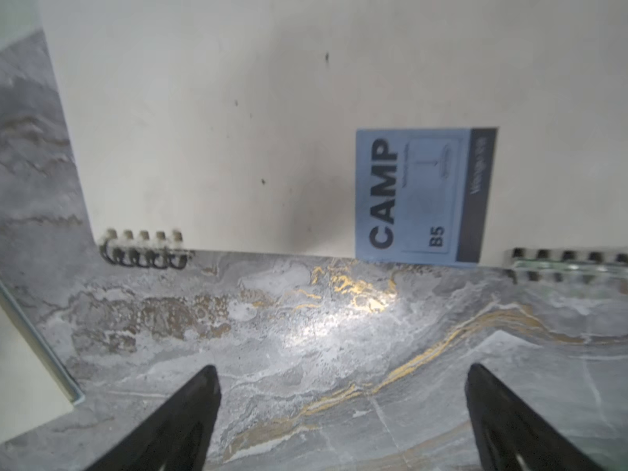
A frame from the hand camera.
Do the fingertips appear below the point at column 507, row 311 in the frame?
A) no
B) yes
B)
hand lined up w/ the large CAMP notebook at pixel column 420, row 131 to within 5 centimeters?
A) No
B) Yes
A)
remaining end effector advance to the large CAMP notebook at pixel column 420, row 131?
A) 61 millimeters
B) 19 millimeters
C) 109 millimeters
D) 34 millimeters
A)
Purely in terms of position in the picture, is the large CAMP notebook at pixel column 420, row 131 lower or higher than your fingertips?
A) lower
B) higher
B)
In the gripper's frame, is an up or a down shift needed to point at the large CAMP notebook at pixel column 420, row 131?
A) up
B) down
A)
